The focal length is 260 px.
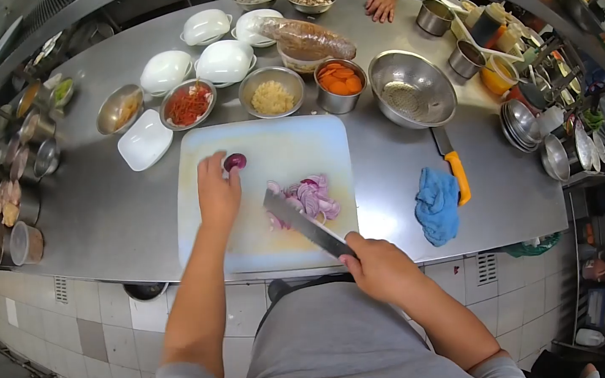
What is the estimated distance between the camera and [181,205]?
21.50 inches

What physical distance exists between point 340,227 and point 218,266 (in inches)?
10.08

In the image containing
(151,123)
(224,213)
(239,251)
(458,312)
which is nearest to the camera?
(458,312)

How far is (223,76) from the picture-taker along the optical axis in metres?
0.64

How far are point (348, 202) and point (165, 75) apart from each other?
60.2cm

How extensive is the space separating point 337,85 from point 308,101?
0.331 ft

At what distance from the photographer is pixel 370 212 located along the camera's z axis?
2.041 ft

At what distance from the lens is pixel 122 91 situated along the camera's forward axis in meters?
0.58

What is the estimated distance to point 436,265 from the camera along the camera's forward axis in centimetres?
137.7

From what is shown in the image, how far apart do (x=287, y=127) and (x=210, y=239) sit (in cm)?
31.1

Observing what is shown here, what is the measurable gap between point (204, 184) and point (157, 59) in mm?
479

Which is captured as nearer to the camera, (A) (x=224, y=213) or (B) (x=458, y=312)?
(B) (x=458, y=312)

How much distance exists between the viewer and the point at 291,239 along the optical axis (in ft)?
1.69

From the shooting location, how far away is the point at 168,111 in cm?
60.3

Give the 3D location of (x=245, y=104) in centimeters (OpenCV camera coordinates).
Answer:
(-13.3, -20.1, 58.7)

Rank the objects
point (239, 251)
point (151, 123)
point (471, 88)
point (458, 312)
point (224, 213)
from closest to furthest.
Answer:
1. point (458, 312)
2. point (224, 213)
3. point (239, 251)
4. point (151, 123)
5. point (471, 88)

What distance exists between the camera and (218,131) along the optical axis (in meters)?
0.58

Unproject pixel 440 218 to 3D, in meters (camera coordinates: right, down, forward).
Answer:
(0.321, 0.061, 0.541)

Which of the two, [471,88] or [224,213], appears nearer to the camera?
[224,213]

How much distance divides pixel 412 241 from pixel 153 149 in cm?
69.3

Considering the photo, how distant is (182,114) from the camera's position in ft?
2.00

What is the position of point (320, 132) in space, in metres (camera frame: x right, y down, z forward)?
(0.042, -0.127, 0.582)
